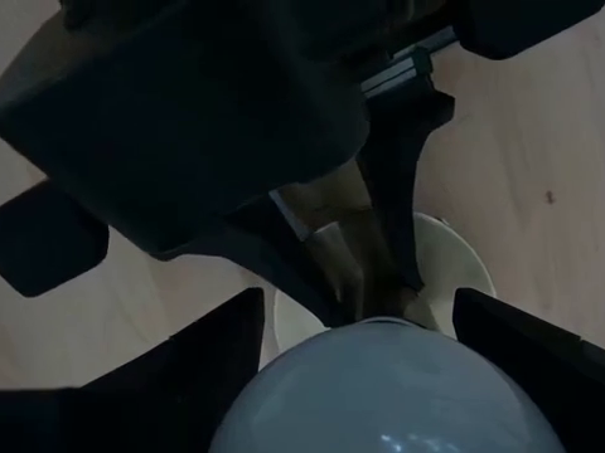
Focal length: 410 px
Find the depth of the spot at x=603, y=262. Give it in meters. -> 0.176
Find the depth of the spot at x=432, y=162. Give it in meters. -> 0.182
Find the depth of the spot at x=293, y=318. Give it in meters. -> 0.199
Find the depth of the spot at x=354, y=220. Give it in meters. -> 0.180
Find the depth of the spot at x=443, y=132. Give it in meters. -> 0.180
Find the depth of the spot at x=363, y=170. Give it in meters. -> 0.133
